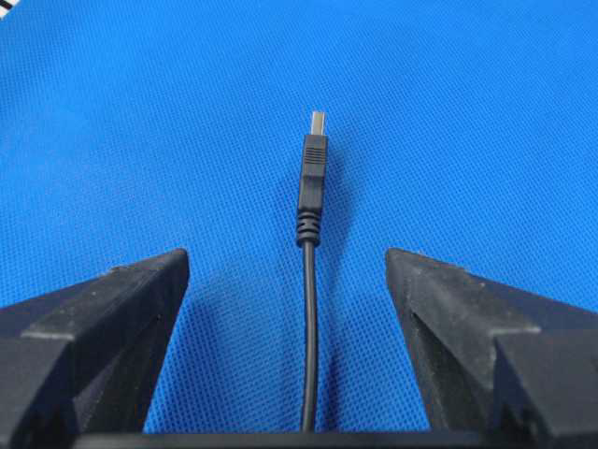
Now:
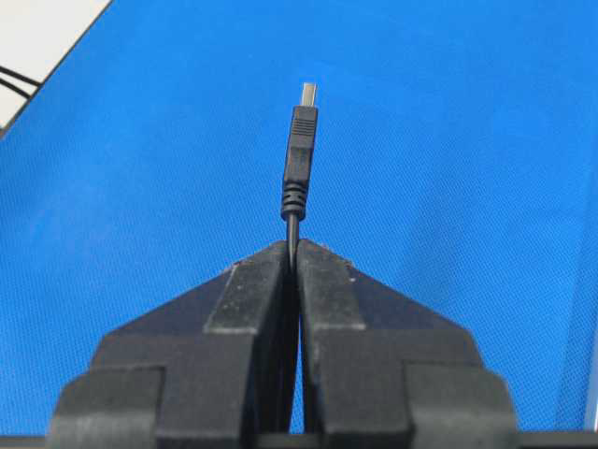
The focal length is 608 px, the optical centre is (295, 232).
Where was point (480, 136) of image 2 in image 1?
[545, 56]
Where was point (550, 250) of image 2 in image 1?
out of view
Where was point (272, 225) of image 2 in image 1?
[292, 156]
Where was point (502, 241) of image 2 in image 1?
[583, 172]
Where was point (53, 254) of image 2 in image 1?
[19, 190]
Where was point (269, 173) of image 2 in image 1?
[288, 98]
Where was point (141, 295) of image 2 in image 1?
[127, 236]
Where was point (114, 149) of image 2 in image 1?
[100, 73]
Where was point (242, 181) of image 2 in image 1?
[255, 106]
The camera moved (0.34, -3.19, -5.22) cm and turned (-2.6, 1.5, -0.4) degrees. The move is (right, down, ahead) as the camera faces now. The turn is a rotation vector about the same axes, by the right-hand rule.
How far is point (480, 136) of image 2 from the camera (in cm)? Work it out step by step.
Match in image 1: (545, 56)
Lens distortion: small
With the camera's turn undone = (545, 56) rotated by (2.6, -1.5, 0.4) degrees = (531, 29)
Parallax in y = 29 - 136 = -107 px
Pixels from centre = 29 - 232 = -203 px
Depth = (focal length · move down - pixels from centre · move ahead) / parallax = (608 · (-3.19) - (-203) · (-5.22)) / (-107) = (-1939.52 - 1059.66) / (-107) = -2999.18 / (-107) = 28.0 cm
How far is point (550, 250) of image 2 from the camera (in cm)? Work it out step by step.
Match in image 1: out of view, so can't triangulate
Depth by eye ≈ 25.3 cm
